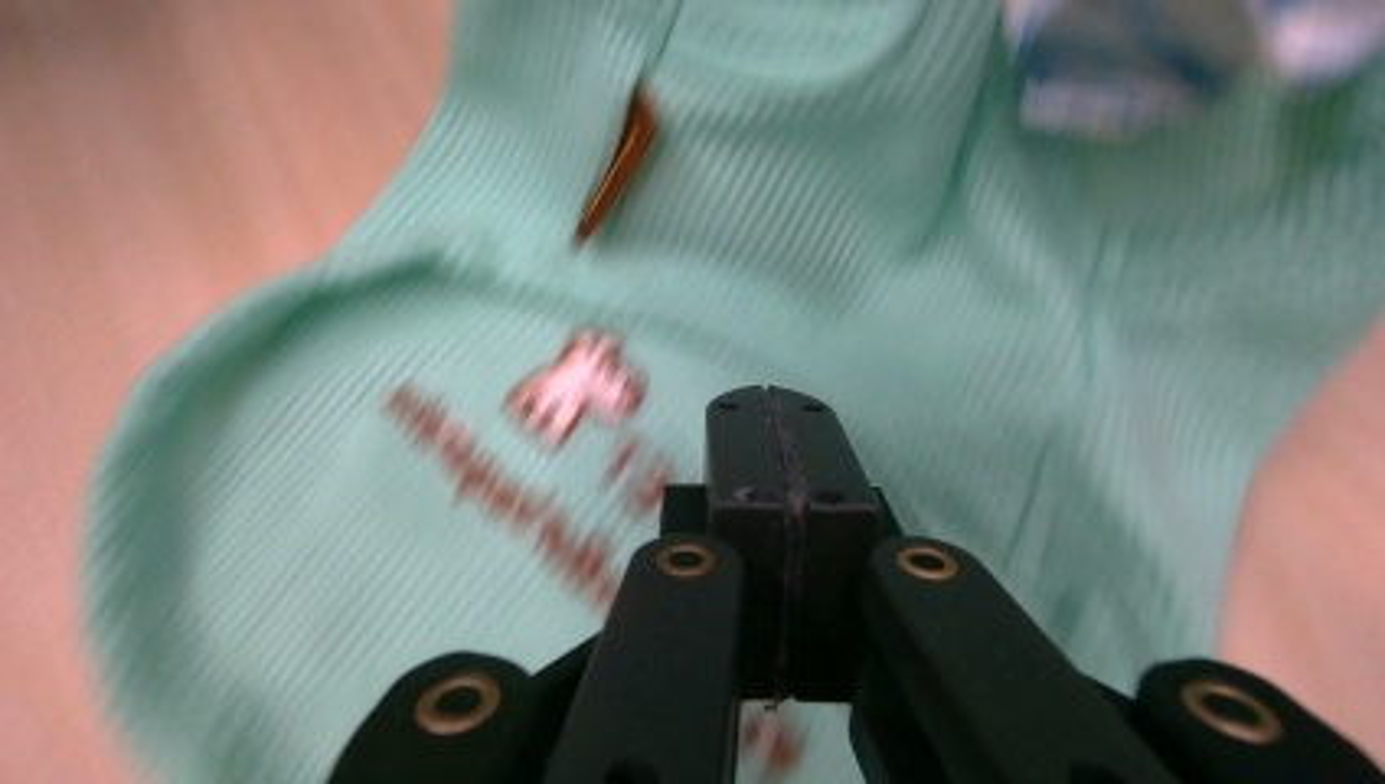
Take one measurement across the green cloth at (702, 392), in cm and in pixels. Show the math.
Real size ≈ 22.7 cm
Edge pixels: (135, 392), (1311, 392)
Size in the image = 1311 − 135 = 1176 px
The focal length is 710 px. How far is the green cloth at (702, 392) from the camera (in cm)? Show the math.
Distance from the camera = focal length × real size / size in the image = 710 × 22.7 / 1176 = 13.7 cm
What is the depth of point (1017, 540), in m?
0.122
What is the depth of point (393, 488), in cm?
13.0
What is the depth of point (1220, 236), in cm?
14.5
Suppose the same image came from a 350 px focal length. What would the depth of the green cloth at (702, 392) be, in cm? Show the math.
Distance from the camera = focal length × real size / size in the image = 350 × 22.7 / 1176 = 6.8 cm
